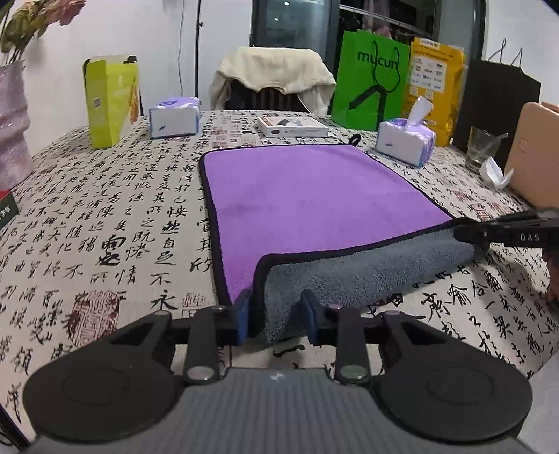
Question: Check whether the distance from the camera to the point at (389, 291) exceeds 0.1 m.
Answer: Yes.

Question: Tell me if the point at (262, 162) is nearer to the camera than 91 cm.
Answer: Yes.

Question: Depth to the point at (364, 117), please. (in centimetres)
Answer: 61.3 cm.

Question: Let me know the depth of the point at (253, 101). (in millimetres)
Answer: Its depth is about 1318 mm.

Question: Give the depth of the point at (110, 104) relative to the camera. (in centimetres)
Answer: 38.6 cm from the camera.

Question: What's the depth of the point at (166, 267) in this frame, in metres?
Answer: Roughly 0.194 m.

